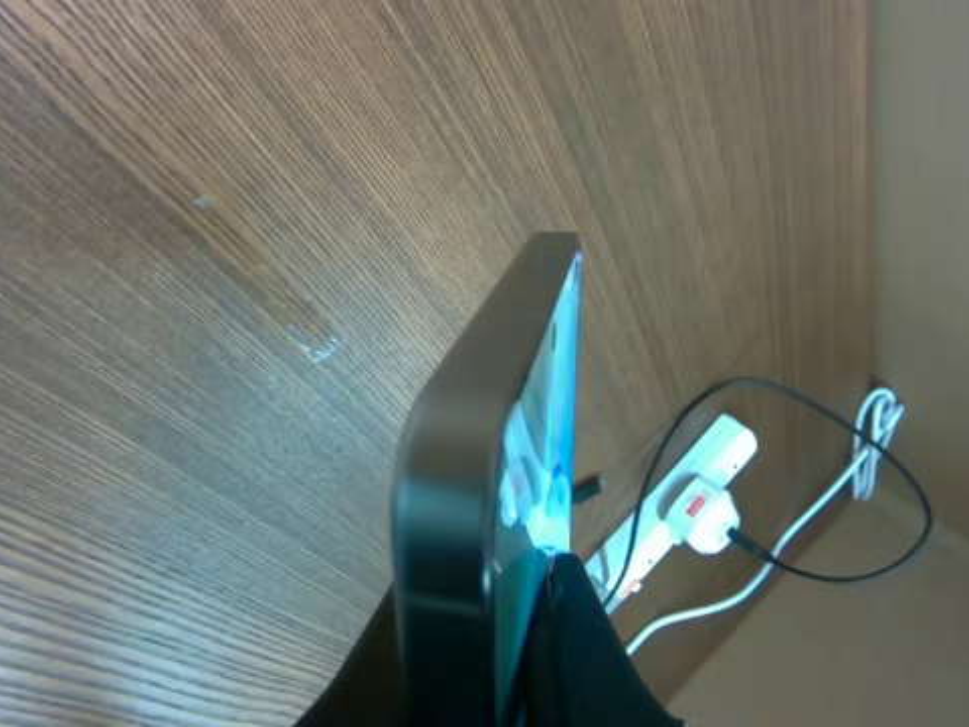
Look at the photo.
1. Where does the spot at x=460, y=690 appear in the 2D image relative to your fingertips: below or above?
below
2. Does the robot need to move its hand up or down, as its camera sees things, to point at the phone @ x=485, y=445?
up
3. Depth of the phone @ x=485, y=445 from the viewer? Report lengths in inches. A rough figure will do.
2
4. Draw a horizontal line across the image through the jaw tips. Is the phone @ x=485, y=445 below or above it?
above
